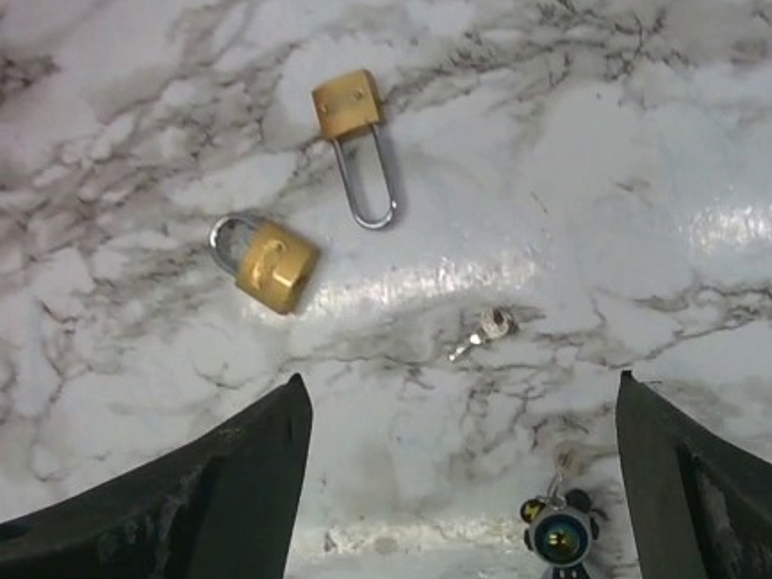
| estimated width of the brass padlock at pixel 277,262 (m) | 0.036 |
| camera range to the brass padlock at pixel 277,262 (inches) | 13.1 |
